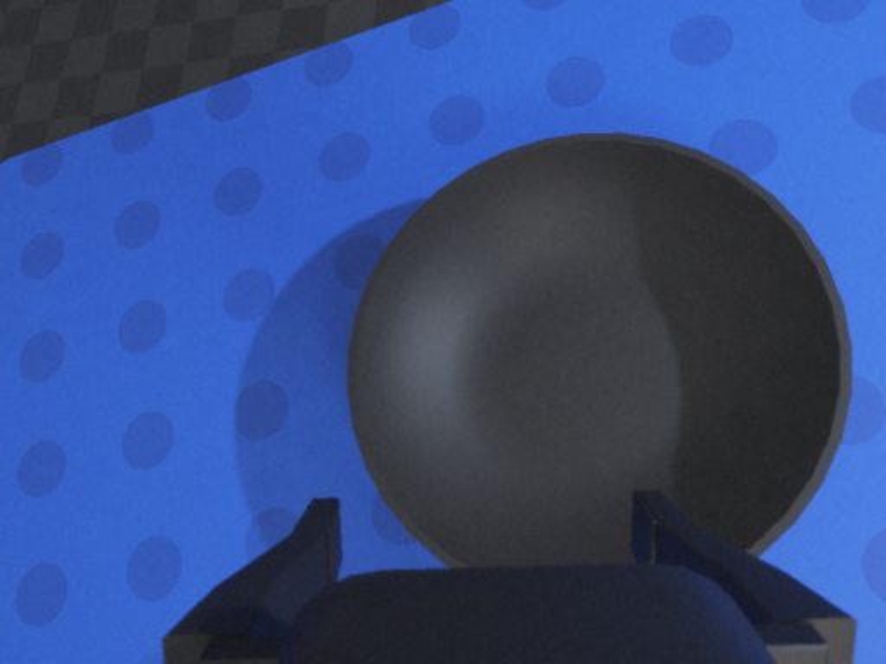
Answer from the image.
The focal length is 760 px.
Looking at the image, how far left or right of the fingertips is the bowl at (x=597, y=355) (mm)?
44 millimeters right
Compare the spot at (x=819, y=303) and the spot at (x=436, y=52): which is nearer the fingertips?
The spot at (x=819, y=303)
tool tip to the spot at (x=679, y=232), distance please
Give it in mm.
134 millimeters
